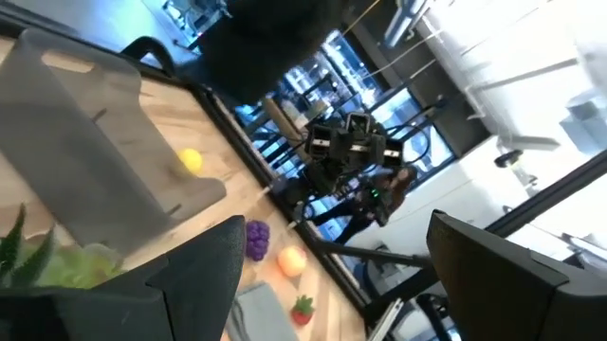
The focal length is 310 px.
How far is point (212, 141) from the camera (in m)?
0.673
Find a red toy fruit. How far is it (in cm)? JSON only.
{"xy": [302, 312], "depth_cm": 47.7}
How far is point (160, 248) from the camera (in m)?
0.335
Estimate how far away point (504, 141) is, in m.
4.170
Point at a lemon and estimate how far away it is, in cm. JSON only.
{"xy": [191, 157], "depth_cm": 44.6}
